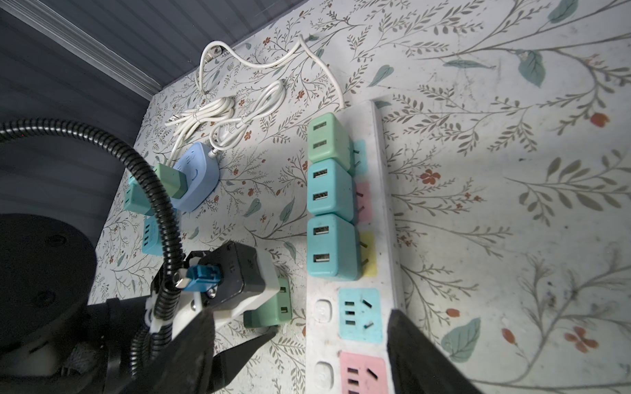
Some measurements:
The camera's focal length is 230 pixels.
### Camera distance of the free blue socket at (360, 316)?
roughly 183 mm

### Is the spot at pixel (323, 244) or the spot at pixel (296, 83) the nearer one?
the spot at pixel (323, 244)

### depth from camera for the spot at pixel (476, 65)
roughly 223 mm

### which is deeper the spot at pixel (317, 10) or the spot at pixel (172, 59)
the spot at pixel (172, 59)

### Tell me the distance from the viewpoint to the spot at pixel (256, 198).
roughly 321 mm

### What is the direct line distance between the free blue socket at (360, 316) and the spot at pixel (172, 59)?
roughly 766 mm

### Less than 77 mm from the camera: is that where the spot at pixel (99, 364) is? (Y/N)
N

